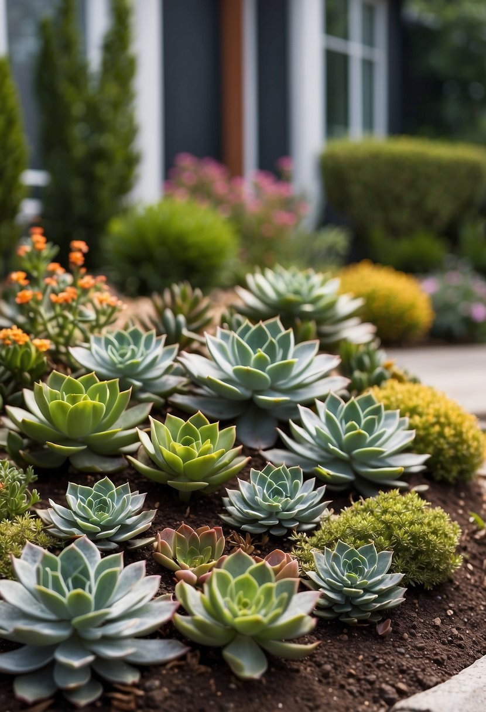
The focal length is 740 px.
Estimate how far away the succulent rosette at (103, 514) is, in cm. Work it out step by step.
Edges: (42, 521), (155, 510)
True size ≈ 34.7 cm
Size in pixels = sqrt((155 - 42)^2 + (521 - 510)^2) = 114 px
Distance from the camera = focal length * true size / size in pixels = 740 * 34.7 / 114 = 225.2 cm
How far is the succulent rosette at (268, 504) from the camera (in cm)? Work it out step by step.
Edges: (226, 491), (330, 501)
True size ≈ 34.6 cm
Size in pixels = sqrt((330 - 226)^2 + (501 - 491)^2) = 104 px
Distance from the camera = focal length * true size / size in pixels = 740 * 34.6 / 104 = 246.2 cm
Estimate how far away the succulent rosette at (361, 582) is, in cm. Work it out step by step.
Edges: (304, 582), (400, 582)
True size ≈ 28.5 cm
Size in pixels = 400 - 304 = 96 px
Distance from the camera = focal length * true size / size in pixels = 740 * 28.5 / 96 = 219.7 cm
